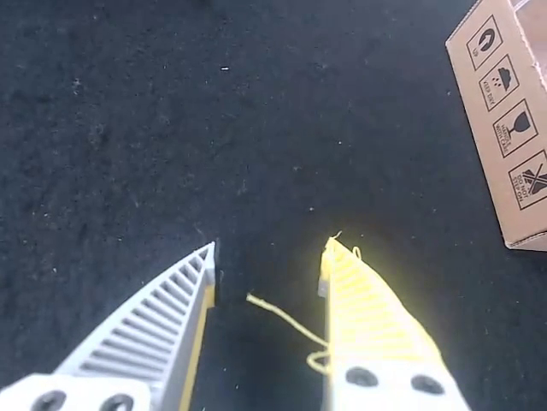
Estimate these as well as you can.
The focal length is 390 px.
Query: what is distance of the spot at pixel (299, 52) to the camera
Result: About 26 cm from the camera.
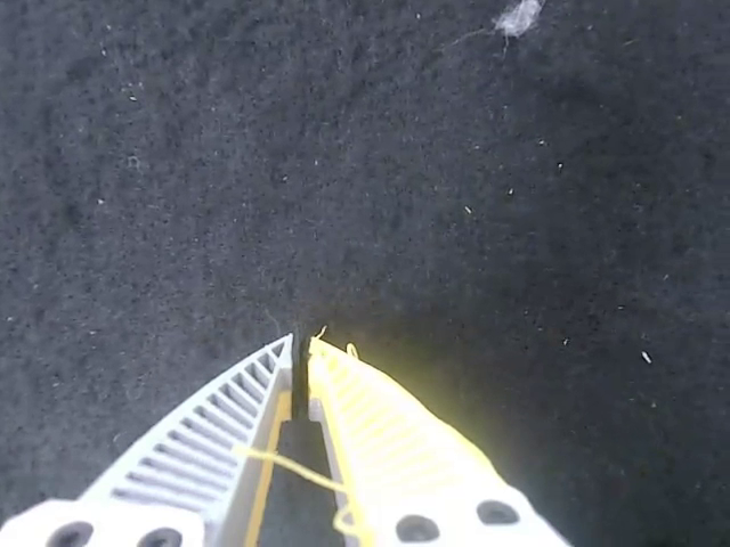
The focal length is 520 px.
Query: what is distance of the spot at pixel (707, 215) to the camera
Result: About 14 cm from the camera.
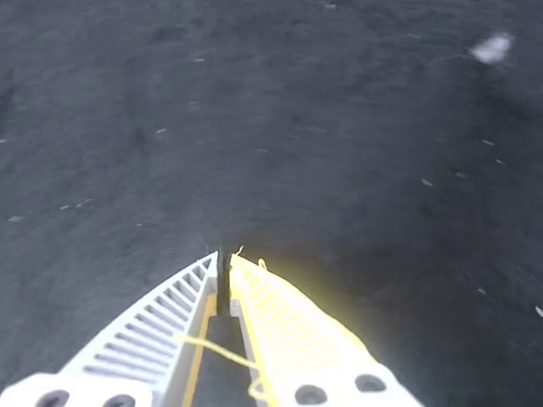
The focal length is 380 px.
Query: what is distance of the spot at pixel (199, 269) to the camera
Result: About 12 cm from the camera.
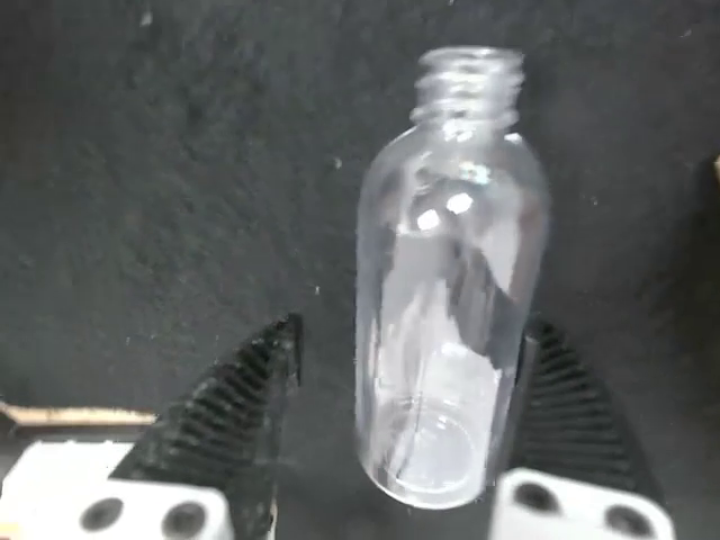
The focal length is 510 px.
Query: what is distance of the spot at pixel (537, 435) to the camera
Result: About 9 cm from the camera.
